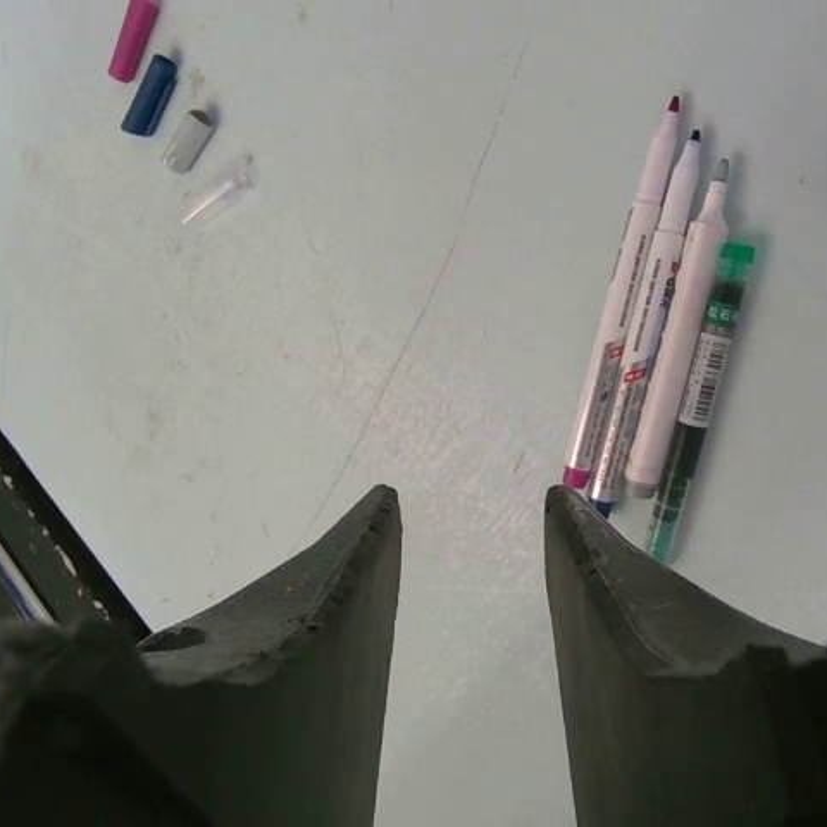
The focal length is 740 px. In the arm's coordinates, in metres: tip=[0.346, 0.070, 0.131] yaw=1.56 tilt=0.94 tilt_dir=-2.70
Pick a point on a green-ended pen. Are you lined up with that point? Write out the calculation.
Green-ended pen: pixel (722, 314)
Going straight down, the gripper lands at: (648, 446)
Offset right in the image ~ 0.023 m
Offset up in the image ~ 0.042 m
Image right, in the arm's axes = (cos(yaw), sin(yaw)) = (cos(1.56), sin(1.56)) = (0.011, 1.000)
Image up, in the arm's axes = (-sin(yaw), cos(yaw)) = (-1.000, 0.011)
Move = offset right * image right + offset up * image up = 0.023 * (0.011, 1.000) + 0.042 * (-1.000, 0.011) = (-0.042, 0.023) m
New position = tip + move = (0.346, 0.070) + (-0.042, 0.023) = (0.304, 0.093) m
Length of the move = sqrt((-0.042)**2 + 0.023**2) = 0.048 m
Lined up (within 0.02 m)? 0.048 >= 0.02, so no
